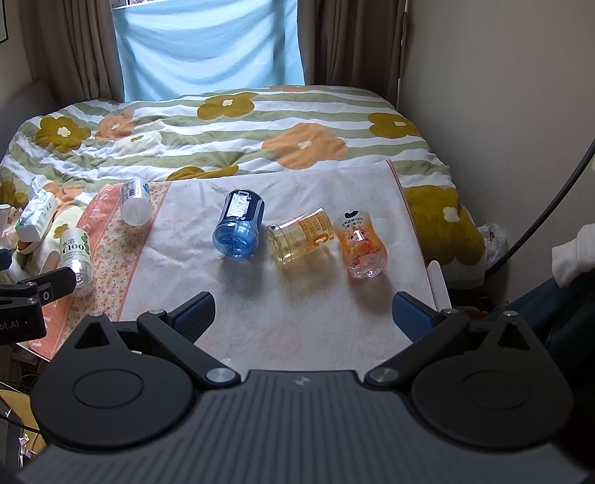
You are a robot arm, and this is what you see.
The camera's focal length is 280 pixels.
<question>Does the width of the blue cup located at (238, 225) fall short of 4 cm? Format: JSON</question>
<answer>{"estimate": false}</answer>
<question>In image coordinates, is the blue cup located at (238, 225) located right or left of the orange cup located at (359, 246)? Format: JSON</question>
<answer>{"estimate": "left"}</answer>
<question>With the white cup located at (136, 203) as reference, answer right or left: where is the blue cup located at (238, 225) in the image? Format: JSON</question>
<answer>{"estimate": "right"}</answer>
